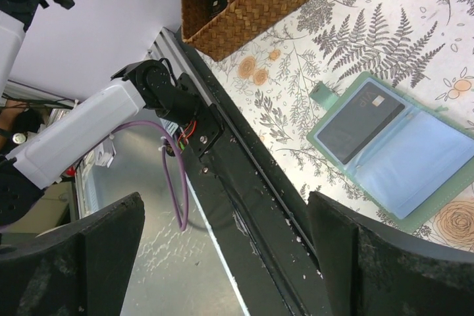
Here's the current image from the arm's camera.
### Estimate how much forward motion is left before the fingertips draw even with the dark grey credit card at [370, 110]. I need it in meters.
Estimated 0.162 meters.

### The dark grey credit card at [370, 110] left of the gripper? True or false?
False

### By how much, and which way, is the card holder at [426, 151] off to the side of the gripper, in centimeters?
Something like 18.9 centimeters to the right.

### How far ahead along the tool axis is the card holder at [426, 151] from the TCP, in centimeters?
Around 9.6 centimeters to go.

